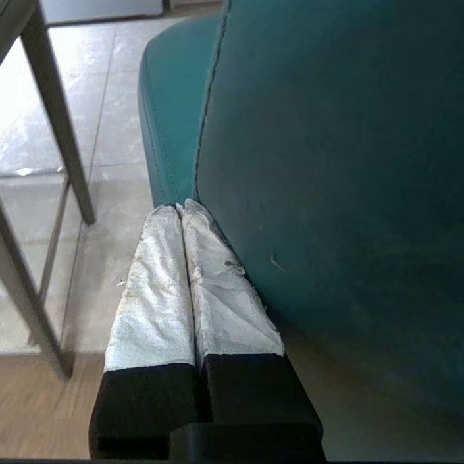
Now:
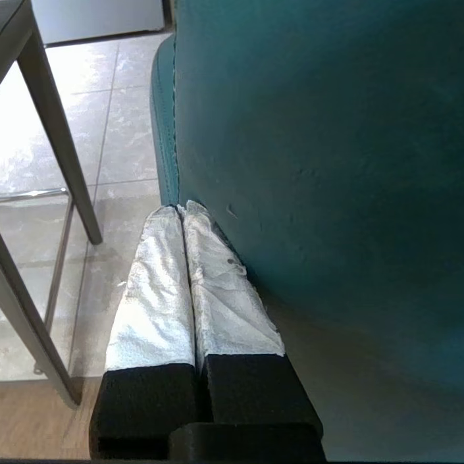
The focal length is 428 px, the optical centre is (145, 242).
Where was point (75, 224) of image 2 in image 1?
[70, 204]
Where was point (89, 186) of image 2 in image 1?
[84, 167]
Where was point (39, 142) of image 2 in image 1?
[34, 122]
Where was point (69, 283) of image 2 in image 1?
[62, 262]
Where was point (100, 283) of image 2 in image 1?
[93, 262]
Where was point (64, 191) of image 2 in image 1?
[59, 172]
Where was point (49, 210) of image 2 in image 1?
[44, 189]
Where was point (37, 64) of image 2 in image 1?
[40, 41]
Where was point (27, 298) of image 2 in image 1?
[24, 269]
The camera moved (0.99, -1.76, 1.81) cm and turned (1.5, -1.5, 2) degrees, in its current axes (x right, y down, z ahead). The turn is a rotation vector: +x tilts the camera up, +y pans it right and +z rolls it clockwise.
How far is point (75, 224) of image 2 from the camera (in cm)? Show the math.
Same point in image 1: (70, 204)
Lens distortion: small
Corrected for the turn = (70, 204) rotated by (-1.5, 1.5, -2) degrees = (81, 218)
Parallax in x = 81 - 75 = 6 px, too small to triangulate
Depth by eye ≈ 119.0 cm
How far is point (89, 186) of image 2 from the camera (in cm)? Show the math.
Same point in image 1: (84, 167)
Lens distortion: small
Corrected for the turn = (84, 167) rotated by (-1.5, 1.5, -2) degrees = (93, 181)
Parallax in y = 181 - 186 = -5 px, too small to triangulate
Depth by eye ≈ 131.1 cm
